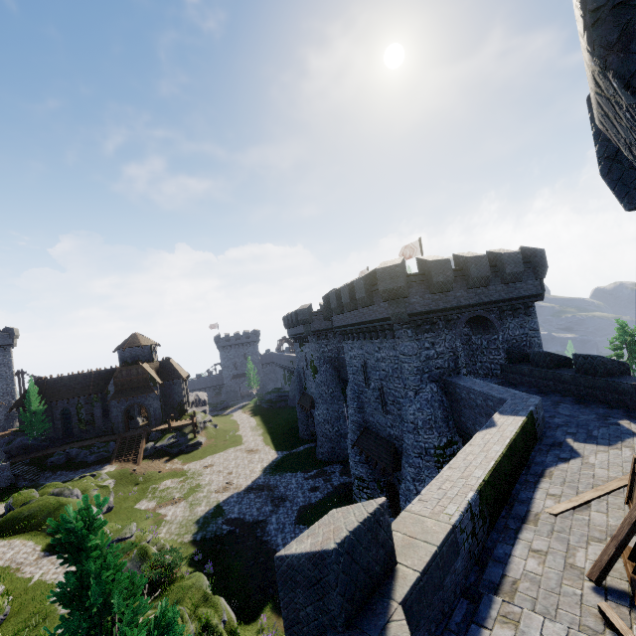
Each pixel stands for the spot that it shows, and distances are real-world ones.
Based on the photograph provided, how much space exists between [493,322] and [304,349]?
960 inches

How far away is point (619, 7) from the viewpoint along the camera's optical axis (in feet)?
6.65

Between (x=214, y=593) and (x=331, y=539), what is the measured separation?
789 inches

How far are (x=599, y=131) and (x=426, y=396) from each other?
14596 mm

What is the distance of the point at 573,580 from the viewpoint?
5234 mm

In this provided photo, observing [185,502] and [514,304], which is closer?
[514,304]

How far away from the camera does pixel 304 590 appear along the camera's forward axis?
13.9 ft

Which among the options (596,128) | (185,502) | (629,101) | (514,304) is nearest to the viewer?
(629,101)

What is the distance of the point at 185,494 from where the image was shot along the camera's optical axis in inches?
1228

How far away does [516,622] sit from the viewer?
15.5 feet

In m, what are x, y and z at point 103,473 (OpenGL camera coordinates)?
(-23.38, -16.98, -34.72)

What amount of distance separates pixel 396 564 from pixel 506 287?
60.7ft

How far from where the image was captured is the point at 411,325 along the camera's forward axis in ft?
58.1

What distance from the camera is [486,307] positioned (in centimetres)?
1870

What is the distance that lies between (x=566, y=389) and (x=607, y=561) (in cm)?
1174

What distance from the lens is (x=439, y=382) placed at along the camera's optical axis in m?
17.9

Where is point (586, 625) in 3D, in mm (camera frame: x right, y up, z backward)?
(3814, -4364, -4512)

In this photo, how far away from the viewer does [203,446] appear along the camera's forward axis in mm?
44125

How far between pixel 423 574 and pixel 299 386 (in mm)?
40168

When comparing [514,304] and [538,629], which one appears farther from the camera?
[514,304]

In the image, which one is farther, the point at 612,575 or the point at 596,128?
the point at 612,575

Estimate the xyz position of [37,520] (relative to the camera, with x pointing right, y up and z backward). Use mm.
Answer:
(-20843, -15014, -23609)

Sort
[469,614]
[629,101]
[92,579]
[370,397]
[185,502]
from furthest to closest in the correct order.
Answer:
[185,502] → [370,397] → [92,579] → [469,614] → [629,101]
